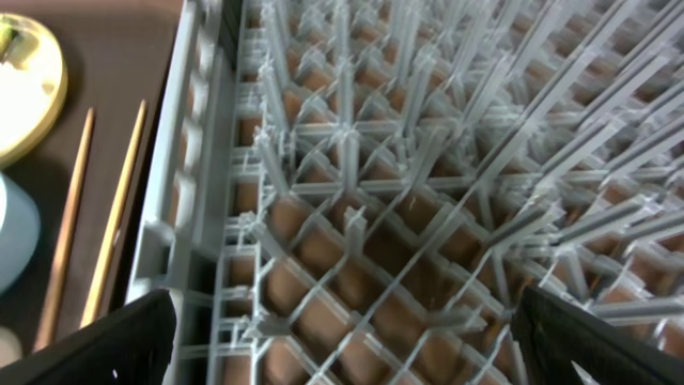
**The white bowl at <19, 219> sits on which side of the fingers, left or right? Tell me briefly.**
For alignment with the white bowl at <19, 219>, the direction of travel is left.

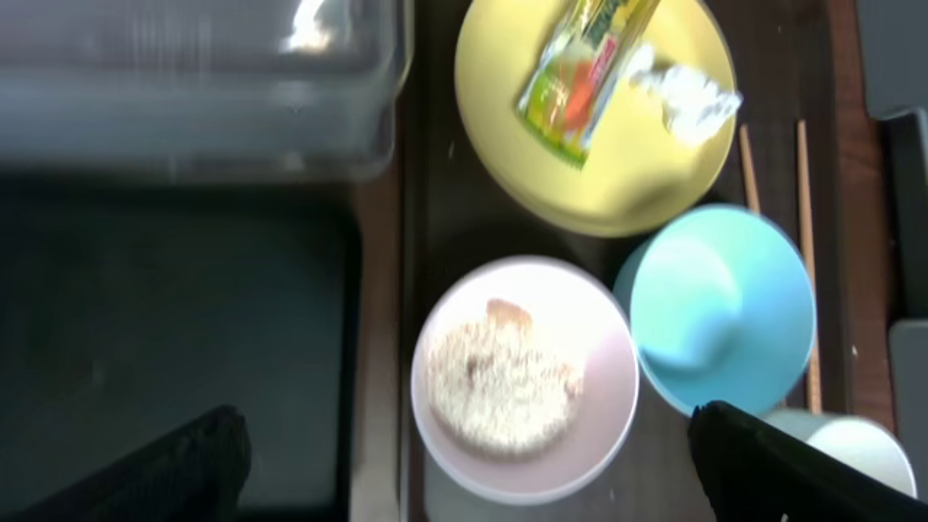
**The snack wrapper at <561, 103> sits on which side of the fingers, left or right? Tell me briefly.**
For alignment with the snack wrapper at <561, 103>, the direction of travel is right.

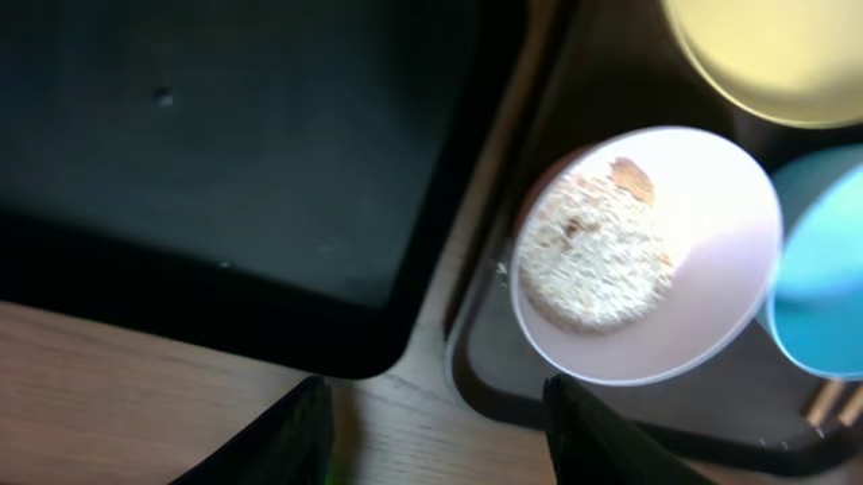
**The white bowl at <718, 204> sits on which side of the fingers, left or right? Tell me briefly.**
For alignment with the white bowl at <718, 204>, the direction of travel is right.

